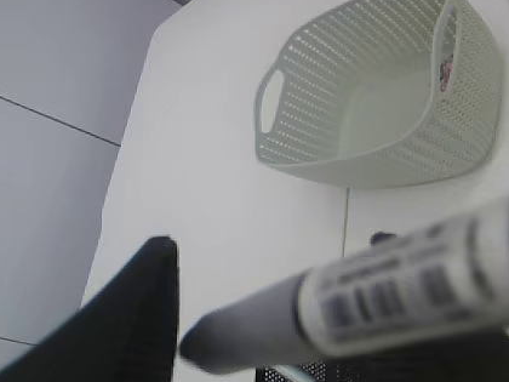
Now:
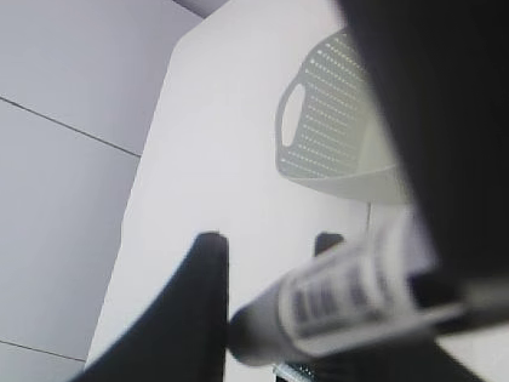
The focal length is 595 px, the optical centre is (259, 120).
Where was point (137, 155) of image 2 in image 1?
[117, 145]
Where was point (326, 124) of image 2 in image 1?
[305, 110]
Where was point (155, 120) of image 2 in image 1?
[135, 109]
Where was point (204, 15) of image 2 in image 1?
[183, 2]
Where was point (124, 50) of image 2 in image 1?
[103, 38]
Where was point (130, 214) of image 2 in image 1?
[110, 203]
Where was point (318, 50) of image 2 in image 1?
[297, 36]
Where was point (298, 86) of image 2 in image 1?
[277, 73]
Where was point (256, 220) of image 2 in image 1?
[236, 207]
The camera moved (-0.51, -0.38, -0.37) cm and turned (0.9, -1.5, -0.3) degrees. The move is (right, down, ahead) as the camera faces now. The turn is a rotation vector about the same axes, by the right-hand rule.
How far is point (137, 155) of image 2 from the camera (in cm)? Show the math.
Match in image 1: (117, 145)
Lens distortion: small
With the camera's turn undone = (117, 145) rotated by (-0.9, 1.5, 0.3) degrees = (133, 153)
Shift in x = 133 - 137 = -4 px, too small to triangulate
Depth by eye ≈ 111.1 cm
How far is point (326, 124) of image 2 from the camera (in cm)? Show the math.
Match in image 1: (305, 110)
Lens distortion: small
With the camera's turn undone = (305, 110) rotated by (-0.9, 1.5, 0.3) degrees = (321, 120)
Shift in x = 321 - 326 = -5 px, too small to triangulate
Depth by eye ≈ 58.8 cm
